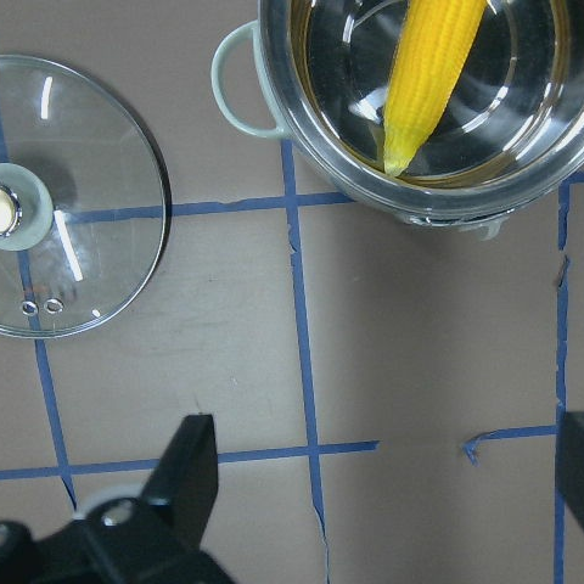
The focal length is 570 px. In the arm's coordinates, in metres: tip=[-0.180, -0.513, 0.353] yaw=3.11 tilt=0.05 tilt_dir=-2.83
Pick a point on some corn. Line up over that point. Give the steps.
Corn: at (441, 27)
Going straight down, the gripper lands at: (348, 259)
Error right in the picture: about 0.063 m
Error up in the picture: about 0.168 m
Picture right, in the arm's axes = (cos(yaw), sin(yaw)) = (cos(3.11), sin(3.11)) = (-1.000, 0.032)
Picture up, in the arm's axes = (-sin(yaw), cos(yaw)) = (-0.032, -1.000)
Move = error right * picture right + error up * picture up = 0.063 * (-1.000, 0.032) + 0.168 * (-0.032, -1.000) = (-0.068, -0.166) m
Target = tip + move = (-0.180, -0.513) + (-0.068, -0.166) = (-0.248, -0.679) m
Distance to move = sqrt((-0.068)^2 + (-0.166)^2) = 0.179 m
Lined up to begin with (within 0.02 m)? 0.179 >= 0.02, so no
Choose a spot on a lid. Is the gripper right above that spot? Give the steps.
Lid: at (57, 191)
Going straight down, the gripper lands at: (348, 259)
Error right in the picture: about -0.245 m
Error up in the picture: about 0.064 m
Picture right, in the arm's axes = (cos(yaw), sin(yaw)) = (cos(3.11), sin(3.11)) = (-1.000, 0.032)
Picture up, in the arm's axes = (-sin(yaw), cos(yaw)) = (-0.032, -1.000)
Move = error right * picture right + error up * picture up = -0.245 * (-1.000, 0.032) + 0.064 * (-0.032, -1.000) = (0.243, -0.072) m
Target = tip + move = (-0.180, -0.513) + (0.243, -0.072) = (0.063, -0.585) m
Distance to move = sqrt(0.243^2 + (-0.072)^2) = 0.253 m
Lined up (within 0.02 m)? 0.253 >= 0.02, so no
